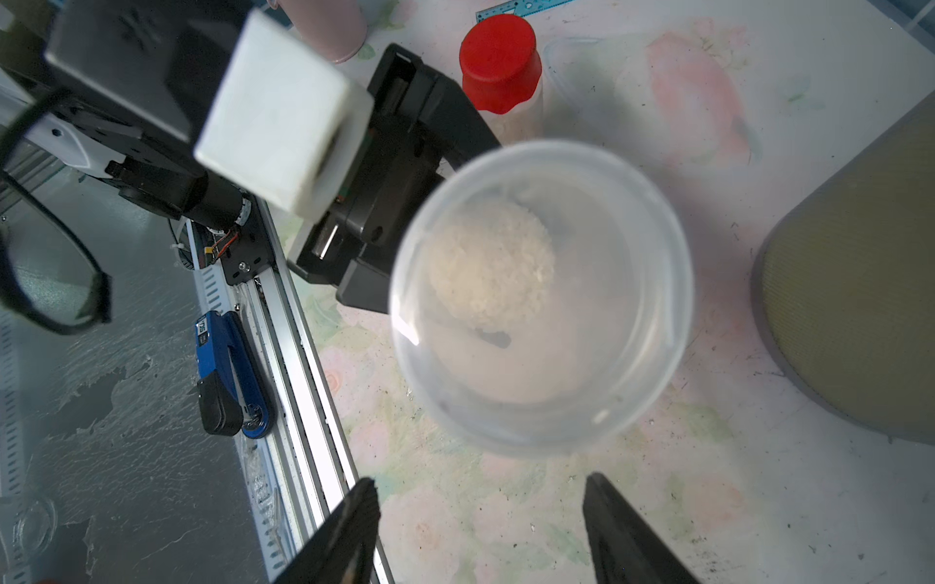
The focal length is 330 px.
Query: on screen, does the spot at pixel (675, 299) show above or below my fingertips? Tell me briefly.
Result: The spot at pixel (675, 299) appears above the fingertips in the image.
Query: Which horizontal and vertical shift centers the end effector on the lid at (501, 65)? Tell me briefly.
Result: Go 1 inch to the right and 5 inches up.
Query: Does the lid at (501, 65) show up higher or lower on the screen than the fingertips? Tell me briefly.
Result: The lid at (501, 65) is higher in the photo.
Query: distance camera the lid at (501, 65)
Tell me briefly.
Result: The camera is 11 inches from the lid at (501, 65).
